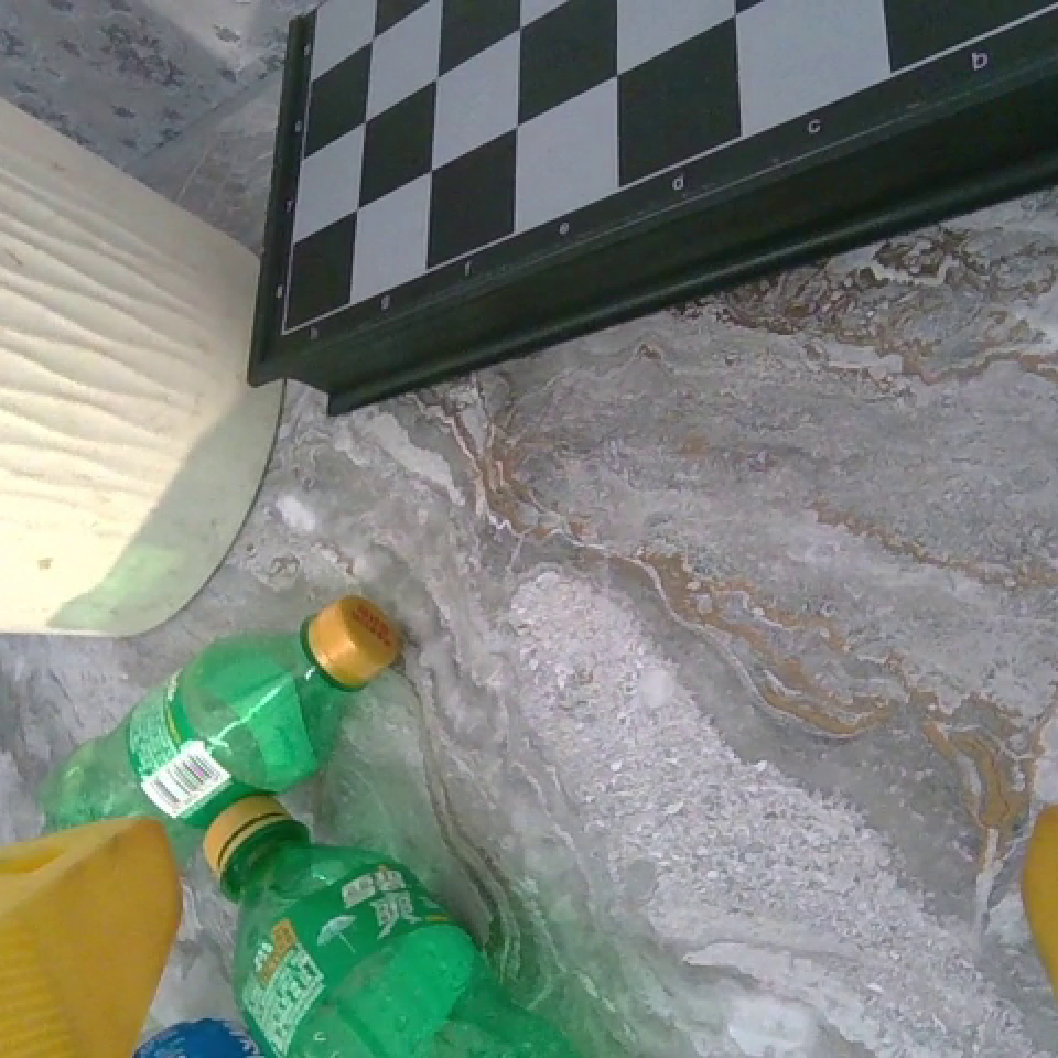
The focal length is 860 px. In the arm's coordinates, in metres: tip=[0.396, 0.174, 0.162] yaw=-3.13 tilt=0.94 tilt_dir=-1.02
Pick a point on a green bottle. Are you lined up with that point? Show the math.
Green bottle: at (241, 726)
Where the gripper would land if lowered straight down: (951, 829)
Gap right in the image: about -0.218 m
Gap up in the image: about 0.037 m
Image right, in the arm's axes = (cos(yaw), sin(yaw)) = (cos(-3.13), sin(-3.13)) = (-1.000, -0.012)
Image up, in the arm's axes = (-sin(yaw), cos(yaw)) = (0.012, -1.000)
Move = gap right * image right + gap up * image up = -0.218 * (-1.000, -0.012) + 0.037 * (0.012, -1.000) = (0.218, -0.034) m
New position = tip + move = (0.396, 0.174) + (0.218, -0.034) = (0.614, 0.140) m
Length of the move = sqrt(0.218^2 + (-0.034)^2) = 0.221 m
Lined up (within 0.02 m)? 0.221 >= 0.02, so no
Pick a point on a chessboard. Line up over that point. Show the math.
Chessboard: at (470, 142)
Where the gripper would land if lowered straight down: (951, 829)
Gap right in the image: about -0.112 m
Gap up in the image: about 0.226 m
Image right, in the arm's axes = (cos(yaw), sin(yaw)) = (cos(-3.13), sin(-3.13)) = (-1.000, -0.012)
Image up, in the arm's axes = (-sin(yaw), cos(yaw)) = (0.012, -1.000)
Move = gap right * image right + gap up * image up = -0.112 * (-1.000, -0.012) + 0.226 * (0.012, -1.000) = (0.115, -0.225) m
New position = tip + move = (0.396, 0.174) + (0.115, -0.225) = (0.511, -0.051) m
Length of the move = sqrt(0.115^2 + (-0.225)^2) = 0.253 m
Lined up already (within 0.02 m)? 0.253 >= 0.02, so no
